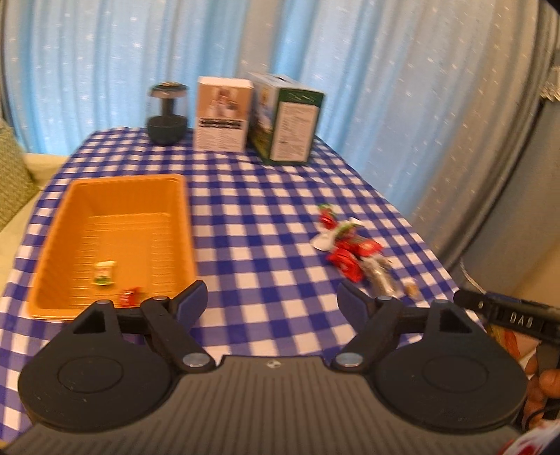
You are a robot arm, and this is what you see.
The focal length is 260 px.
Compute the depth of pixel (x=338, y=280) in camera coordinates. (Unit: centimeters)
39.9 cm from the camera.
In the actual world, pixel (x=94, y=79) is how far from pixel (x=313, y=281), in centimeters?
Around 108.3 cm.
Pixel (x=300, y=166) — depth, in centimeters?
Maybe 67.7 cm.
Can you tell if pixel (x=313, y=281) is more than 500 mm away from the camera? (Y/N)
N
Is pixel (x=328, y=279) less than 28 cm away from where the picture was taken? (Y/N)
N
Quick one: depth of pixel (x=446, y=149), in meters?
0.994 m or so.
